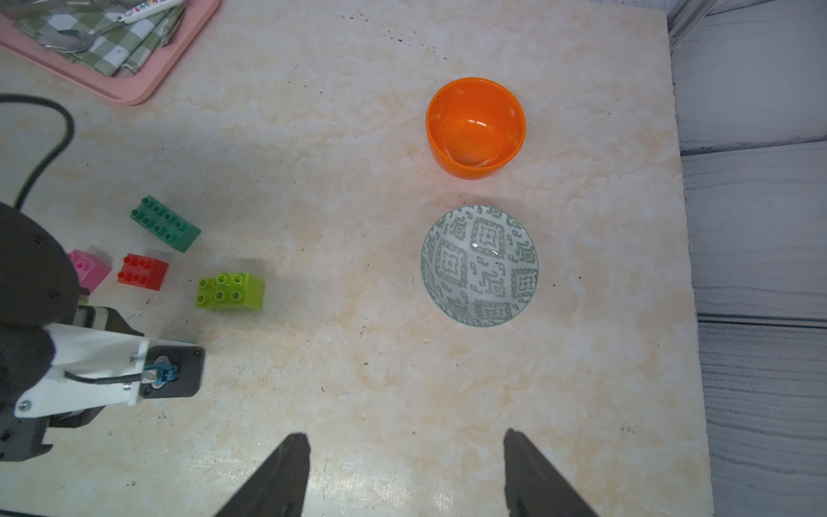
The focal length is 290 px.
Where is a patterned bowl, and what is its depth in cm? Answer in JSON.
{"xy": [480, 266], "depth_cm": 32.1}
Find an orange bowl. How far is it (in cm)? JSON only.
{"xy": [475, 117], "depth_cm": 34.6}
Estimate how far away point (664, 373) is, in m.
0.319
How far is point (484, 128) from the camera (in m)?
0.346
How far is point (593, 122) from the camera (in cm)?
37.9
